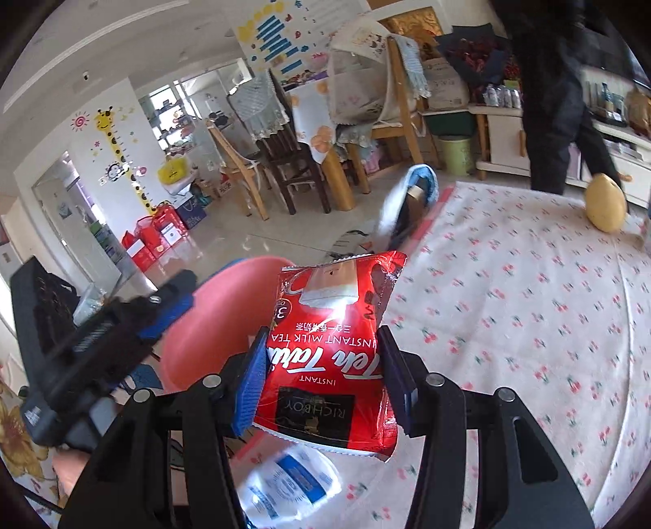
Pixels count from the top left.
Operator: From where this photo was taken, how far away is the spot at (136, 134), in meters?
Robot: It's roughly 2.109m from the lens.
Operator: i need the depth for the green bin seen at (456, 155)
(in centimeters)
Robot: About 124.3cm from the camera.
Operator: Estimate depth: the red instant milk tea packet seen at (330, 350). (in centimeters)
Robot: Somewhere near 10.1cm.
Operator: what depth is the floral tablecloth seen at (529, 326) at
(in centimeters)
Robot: The camera is 17.6cm from the floral tablecloth seen at (529, 326).
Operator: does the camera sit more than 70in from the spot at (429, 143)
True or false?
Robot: False.
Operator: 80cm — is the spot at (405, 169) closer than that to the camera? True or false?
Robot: False.
